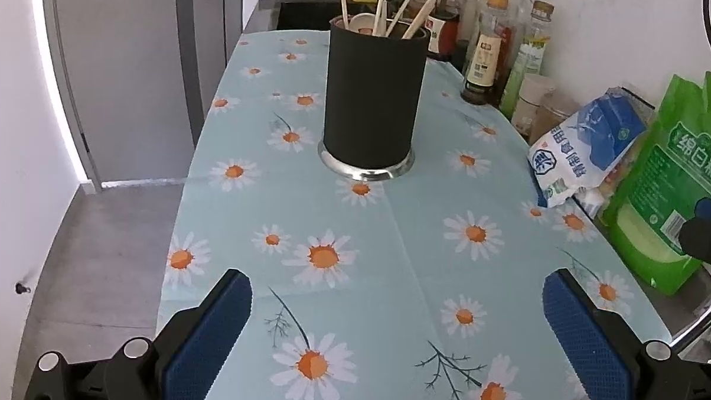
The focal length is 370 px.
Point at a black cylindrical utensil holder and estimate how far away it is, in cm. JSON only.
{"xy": [376, 74], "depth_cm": 34.8}
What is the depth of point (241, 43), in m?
0.736
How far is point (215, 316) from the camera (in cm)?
8.2
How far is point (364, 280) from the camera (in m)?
0.304
